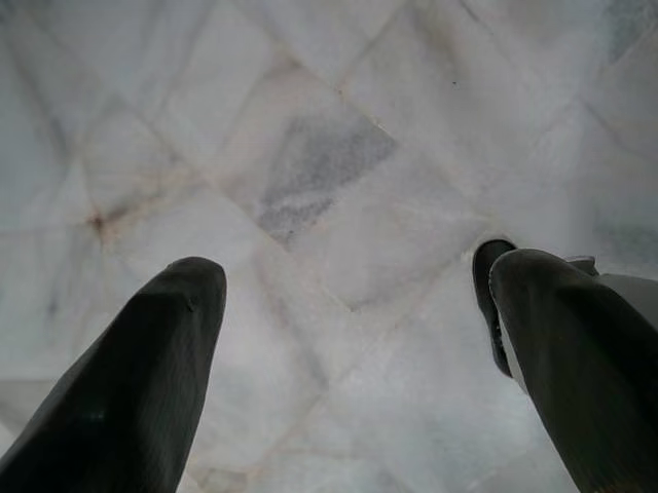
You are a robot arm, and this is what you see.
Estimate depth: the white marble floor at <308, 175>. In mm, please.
Somewhere near 654 millimetres.
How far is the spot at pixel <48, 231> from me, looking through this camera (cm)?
Roughly 84.2 centimetres from the viewpoint.
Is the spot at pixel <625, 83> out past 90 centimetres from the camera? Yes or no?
No
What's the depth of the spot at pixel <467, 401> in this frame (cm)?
60.9 centimetres.
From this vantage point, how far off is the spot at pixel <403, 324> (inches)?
It's about 24.7 inches away.
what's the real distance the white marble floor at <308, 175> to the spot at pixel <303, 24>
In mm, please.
The distance is about 233 millimetres.
